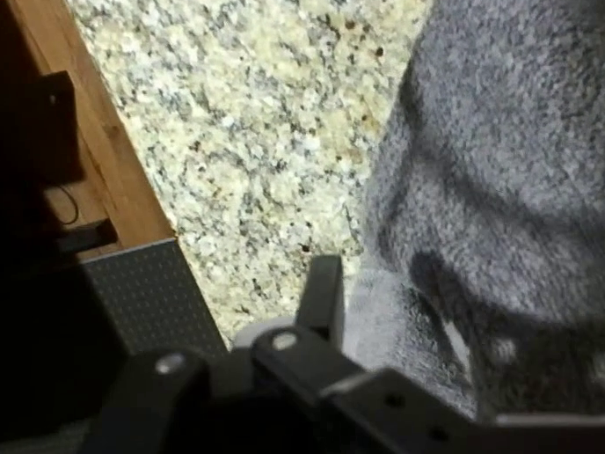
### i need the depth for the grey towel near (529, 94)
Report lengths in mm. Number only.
183

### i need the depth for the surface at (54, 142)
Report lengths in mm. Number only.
1502

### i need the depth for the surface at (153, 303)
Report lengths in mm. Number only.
1600

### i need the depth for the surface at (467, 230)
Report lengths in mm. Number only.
185

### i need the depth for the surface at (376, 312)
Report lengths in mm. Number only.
312

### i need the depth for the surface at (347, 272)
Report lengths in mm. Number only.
390

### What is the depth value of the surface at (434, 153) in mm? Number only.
210

